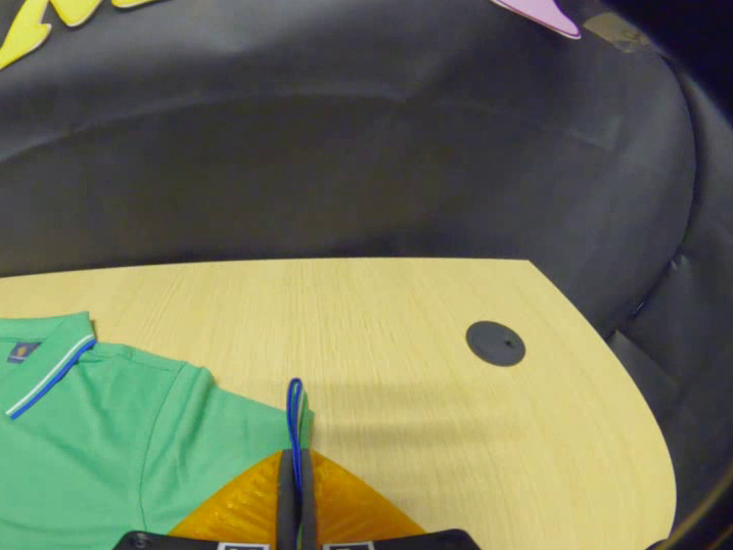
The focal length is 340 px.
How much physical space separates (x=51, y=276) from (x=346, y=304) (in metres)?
0.36

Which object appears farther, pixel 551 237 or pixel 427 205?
pixel 551 237

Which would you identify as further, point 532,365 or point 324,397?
point 532,365

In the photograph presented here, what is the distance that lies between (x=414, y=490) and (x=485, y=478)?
4.6 centimetres

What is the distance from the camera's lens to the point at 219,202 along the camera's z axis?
0.958ft

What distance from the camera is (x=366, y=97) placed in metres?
0.26

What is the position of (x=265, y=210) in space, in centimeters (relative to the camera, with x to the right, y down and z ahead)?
(-9.7, -7.5, 30.9)

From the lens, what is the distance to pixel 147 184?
0.26m

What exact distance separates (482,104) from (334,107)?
147 mm

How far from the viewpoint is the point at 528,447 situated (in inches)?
6.64

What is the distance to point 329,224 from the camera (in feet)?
1.10

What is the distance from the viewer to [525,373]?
22.9cm

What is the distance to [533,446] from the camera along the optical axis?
169 mm

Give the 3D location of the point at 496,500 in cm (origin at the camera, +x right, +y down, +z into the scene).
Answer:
(8.6, 13.8, 13.4)

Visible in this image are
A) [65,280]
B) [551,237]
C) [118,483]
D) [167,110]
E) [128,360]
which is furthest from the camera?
[551,237]

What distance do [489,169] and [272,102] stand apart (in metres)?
0.23

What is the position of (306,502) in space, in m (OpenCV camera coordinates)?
(-0.015, 0.086, 0.083)

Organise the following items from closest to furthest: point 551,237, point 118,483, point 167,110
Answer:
point 118,483, point 167,110, point 551,237

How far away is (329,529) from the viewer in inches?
2.69

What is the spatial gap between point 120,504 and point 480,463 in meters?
0.21

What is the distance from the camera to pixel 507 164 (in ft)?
1.03

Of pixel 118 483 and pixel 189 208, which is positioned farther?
pixel 189 208

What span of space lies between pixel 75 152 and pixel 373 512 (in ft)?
1.30
